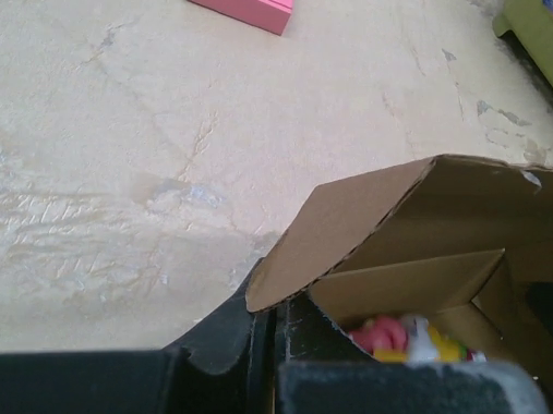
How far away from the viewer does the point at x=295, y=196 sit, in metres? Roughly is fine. Maybe 0.28 m.
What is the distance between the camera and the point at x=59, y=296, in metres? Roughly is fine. The depth is 0.21 m.
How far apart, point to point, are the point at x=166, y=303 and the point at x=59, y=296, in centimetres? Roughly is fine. 5 cm or so.
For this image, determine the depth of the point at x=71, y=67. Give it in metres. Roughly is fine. The point at x=71, y=67 sits about 0.27 m away.
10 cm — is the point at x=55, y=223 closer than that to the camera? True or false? False.
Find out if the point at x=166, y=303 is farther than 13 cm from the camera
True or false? True.
